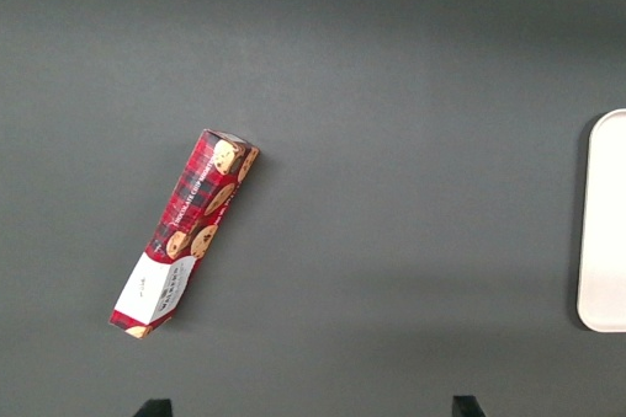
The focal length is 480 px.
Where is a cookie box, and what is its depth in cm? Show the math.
Pixel: (222, 159)
Endpoints: (130, 334), (234, 135)
Span in the image = sqrt((234 - 130)^2 + (334 - 135)^2) = 225 px
Actual span: about 22.6 cm
Depth = focal length * actual span / span in the image = 480 * 22.6 / 225 = 48.2 cm
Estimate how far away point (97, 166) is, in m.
0.517
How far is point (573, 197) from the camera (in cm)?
53.6
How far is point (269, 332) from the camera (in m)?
0.559
